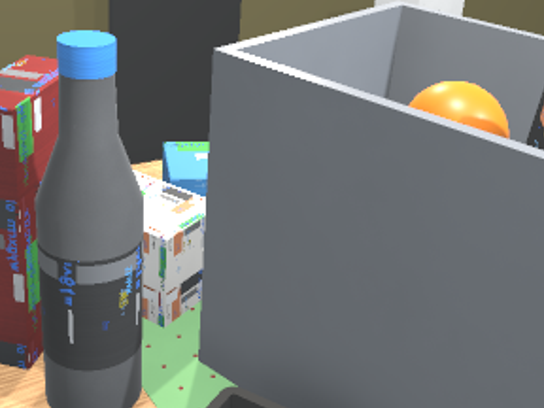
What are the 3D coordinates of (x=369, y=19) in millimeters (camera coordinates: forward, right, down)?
(539, 67, -128)

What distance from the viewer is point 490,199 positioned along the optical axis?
357 mm

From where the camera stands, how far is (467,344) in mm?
392

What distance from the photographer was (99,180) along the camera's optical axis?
16.36 inches

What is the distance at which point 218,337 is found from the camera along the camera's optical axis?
518mm

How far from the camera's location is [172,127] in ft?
9.125

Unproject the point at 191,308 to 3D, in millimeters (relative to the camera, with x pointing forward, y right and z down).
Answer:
(592, -60, 78)

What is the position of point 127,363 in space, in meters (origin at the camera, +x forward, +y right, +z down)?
(0.476, -0.087, 0.095)

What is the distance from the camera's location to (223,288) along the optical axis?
498 millimetres

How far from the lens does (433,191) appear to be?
1.231ft

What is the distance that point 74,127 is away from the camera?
40.7cm

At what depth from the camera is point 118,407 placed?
48.5cm
